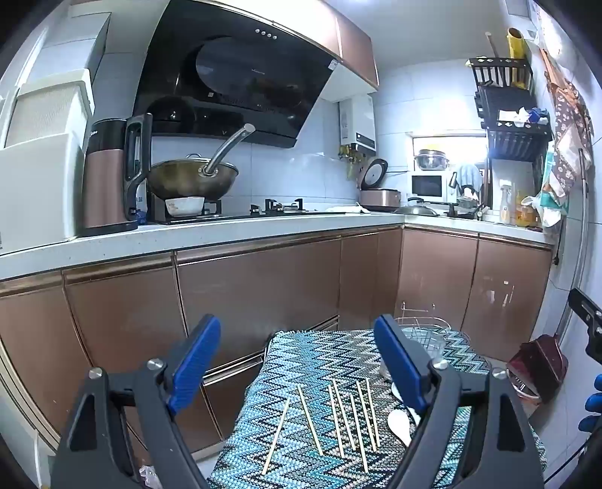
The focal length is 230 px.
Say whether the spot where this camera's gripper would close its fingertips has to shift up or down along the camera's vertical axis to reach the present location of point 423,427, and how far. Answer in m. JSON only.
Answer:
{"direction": "down", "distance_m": 0.020}

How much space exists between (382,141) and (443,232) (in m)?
1.095

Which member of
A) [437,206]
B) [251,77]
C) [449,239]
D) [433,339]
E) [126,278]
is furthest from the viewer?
[437,206]

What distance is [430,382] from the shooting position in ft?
0.231

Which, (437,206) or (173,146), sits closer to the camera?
(173,146)

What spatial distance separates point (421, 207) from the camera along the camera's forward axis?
3.971ft

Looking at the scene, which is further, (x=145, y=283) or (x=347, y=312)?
(x=347, y=312)

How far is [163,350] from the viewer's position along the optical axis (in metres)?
0.428

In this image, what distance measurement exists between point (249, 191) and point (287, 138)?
0.372m

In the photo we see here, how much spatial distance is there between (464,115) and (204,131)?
5.899 ft

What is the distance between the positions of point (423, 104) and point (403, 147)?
444mm

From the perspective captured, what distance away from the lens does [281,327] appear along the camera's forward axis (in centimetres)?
67.7

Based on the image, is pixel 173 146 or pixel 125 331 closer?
pixel 125 331

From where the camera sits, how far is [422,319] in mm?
1173

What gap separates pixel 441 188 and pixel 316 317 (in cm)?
135.9

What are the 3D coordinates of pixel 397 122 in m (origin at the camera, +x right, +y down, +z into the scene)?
(0.843, -1.106, 1.601)

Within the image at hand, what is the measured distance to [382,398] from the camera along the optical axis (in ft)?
1.269

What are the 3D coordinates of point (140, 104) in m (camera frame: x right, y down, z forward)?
(-0.606, -0.573, 0.593)

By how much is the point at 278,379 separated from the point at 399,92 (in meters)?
2.187

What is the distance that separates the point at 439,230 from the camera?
1.050 m

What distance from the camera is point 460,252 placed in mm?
974

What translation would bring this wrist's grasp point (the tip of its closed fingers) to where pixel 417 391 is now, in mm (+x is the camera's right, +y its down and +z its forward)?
(47, 19, -61)

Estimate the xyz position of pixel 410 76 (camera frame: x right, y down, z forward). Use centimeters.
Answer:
(97.2, -153.0, 138.1)

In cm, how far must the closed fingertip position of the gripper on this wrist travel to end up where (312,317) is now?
66.6

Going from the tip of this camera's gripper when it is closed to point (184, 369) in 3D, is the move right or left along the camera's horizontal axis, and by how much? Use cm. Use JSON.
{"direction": "left", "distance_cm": 4.8}

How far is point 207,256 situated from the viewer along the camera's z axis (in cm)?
48.3

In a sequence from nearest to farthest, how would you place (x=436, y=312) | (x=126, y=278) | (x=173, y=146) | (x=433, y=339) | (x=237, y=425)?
(x=237, y=425) < (x=126, y=278) < (x=433, y=339) < (x=173, y=146) < (x=436, y=312)
